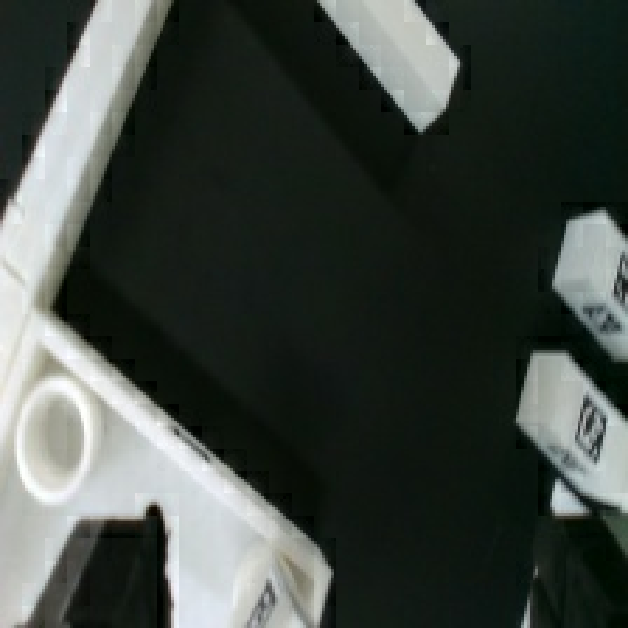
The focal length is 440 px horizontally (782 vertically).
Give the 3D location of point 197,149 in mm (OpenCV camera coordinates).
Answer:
(-70, -52, 256)

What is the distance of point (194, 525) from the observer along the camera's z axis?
9.78 inches

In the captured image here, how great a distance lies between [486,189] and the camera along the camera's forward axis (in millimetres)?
306

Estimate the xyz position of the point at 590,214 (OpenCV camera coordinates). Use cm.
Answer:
(18.5, -3.6, 30.2)

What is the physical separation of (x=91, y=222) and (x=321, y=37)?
0.483 ft

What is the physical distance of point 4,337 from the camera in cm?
20.3

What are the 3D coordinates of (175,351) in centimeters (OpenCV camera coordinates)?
(-8.1, 1.4, 24.9)

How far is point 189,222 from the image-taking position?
0.831 feet

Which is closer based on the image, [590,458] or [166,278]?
[166,278]

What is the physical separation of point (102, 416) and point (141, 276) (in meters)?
0.047

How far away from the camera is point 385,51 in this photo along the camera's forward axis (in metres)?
0.265

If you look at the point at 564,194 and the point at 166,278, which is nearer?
the point at 166,278

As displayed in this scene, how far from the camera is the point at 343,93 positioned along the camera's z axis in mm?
281

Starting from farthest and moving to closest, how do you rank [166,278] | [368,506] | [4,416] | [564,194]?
1. [564,194]
2. [368,506]
3. [166,278]
4. [4,416]

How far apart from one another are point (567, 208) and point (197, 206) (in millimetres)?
260

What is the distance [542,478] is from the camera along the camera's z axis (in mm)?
309

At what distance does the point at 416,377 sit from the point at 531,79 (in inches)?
5.92

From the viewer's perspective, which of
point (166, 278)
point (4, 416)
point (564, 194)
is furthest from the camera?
point (564, 194)

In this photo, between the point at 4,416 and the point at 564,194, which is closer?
the point at 4,416

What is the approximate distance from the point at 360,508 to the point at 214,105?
163mm

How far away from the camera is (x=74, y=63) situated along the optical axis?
210 millimetres

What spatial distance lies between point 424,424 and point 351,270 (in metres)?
0.074

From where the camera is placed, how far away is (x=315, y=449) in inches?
10.56
